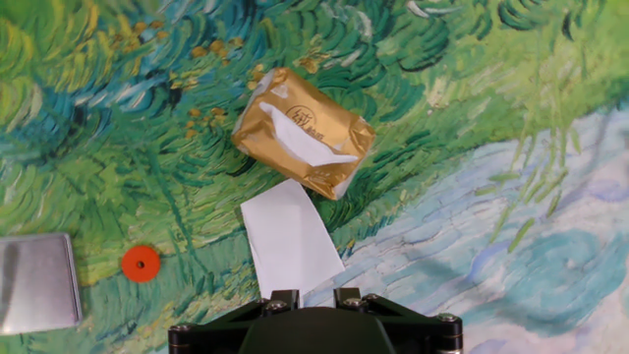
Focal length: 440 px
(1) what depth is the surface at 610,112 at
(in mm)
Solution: 537 millimetres
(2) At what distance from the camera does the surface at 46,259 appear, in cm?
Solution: 48.3 centimetres
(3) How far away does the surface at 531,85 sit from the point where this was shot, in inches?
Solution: 20.7 inches
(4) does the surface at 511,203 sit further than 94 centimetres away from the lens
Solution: No
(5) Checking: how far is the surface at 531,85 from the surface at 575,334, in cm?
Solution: 31.7 centimetres
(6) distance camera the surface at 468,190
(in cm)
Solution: 53.1 centimetres
